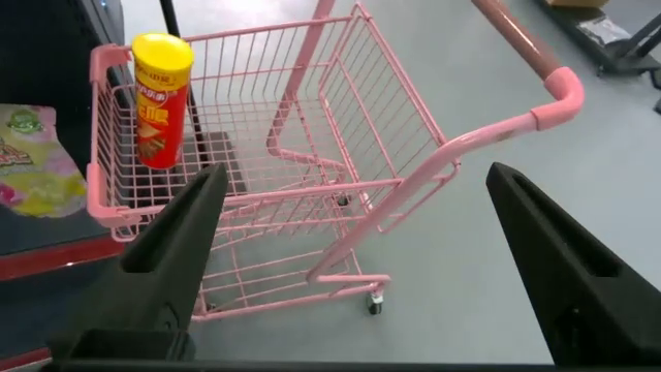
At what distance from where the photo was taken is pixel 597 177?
1655 millimetres

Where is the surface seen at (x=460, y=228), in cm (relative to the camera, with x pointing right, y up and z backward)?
(51.0, -16.0, -132.6)

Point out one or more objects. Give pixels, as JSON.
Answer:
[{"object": "cart", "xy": [413, 102]}]

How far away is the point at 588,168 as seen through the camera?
1.665 m

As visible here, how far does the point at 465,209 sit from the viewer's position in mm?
1377

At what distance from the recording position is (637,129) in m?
1.901

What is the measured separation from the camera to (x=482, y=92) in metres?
1.899

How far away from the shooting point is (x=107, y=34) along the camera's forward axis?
65.0 centimetres

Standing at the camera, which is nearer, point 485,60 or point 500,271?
point 500,271

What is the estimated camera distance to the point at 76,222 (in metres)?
0.573

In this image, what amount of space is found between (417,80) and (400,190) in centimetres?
156.0

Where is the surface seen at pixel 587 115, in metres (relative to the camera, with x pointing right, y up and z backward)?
(1.414, 0.399, -1.863)

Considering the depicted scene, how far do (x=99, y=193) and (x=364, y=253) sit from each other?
914 millimetres

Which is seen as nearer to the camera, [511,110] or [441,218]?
[441,218]

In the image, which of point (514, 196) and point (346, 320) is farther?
point (346, 320)

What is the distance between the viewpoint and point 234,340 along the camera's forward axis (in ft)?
3.200

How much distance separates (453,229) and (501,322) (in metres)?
0.353

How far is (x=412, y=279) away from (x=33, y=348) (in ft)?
3.449
